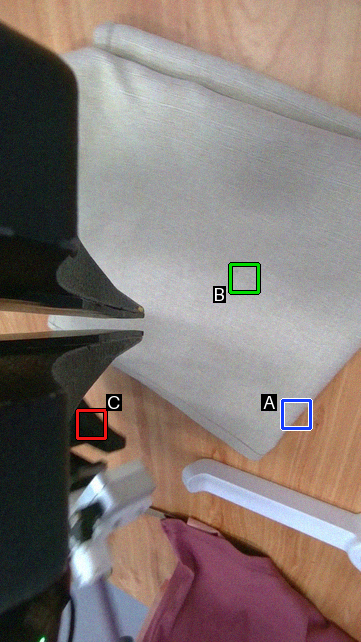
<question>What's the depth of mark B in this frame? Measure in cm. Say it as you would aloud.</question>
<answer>Twenty-three centimetres</answer>
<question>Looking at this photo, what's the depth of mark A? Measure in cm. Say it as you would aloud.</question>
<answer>Twenty-six centimetres</answer>
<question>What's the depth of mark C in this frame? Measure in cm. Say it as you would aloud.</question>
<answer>Twenty-eight centimetres</answer>
